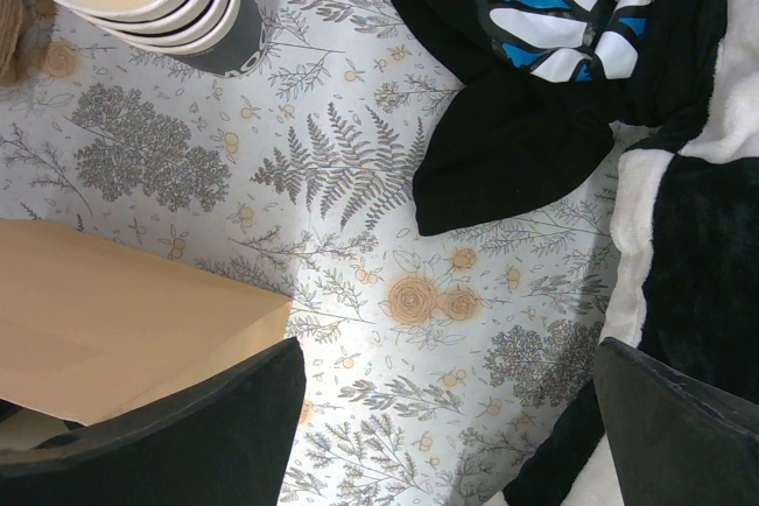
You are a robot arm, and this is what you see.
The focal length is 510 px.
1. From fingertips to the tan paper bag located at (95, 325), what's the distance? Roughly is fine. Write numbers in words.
eighteen centimetres
